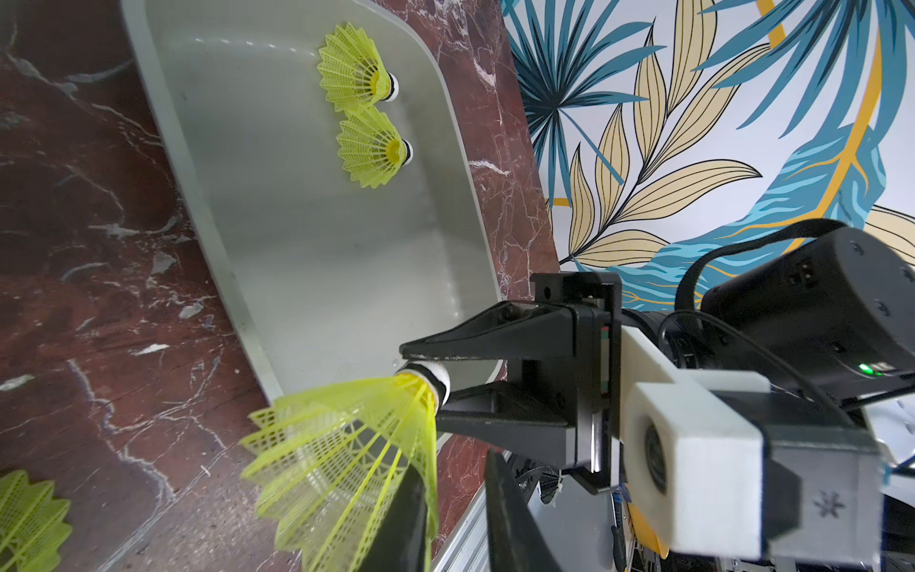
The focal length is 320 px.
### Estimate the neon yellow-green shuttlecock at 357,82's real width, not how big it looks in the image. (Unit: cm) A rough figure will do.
6

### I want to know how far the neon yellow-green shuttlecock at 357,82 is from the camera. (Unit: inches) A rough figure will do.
12

